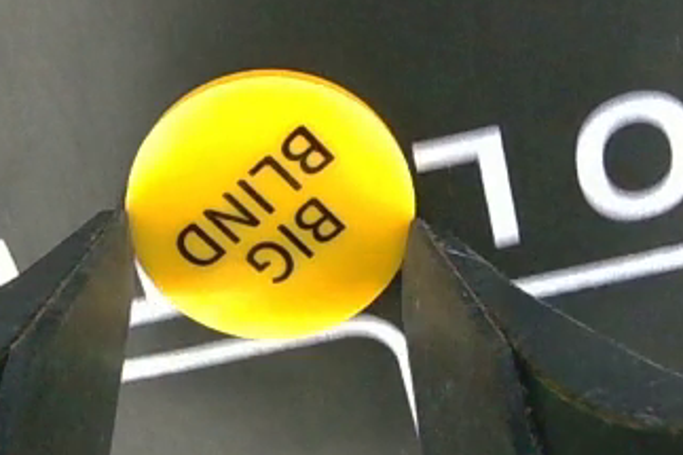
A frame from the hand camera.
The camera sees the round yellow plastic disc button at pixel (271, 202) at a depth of 14 centimetres.
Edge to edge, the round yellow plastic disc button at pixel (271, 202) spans 5 centimetres.
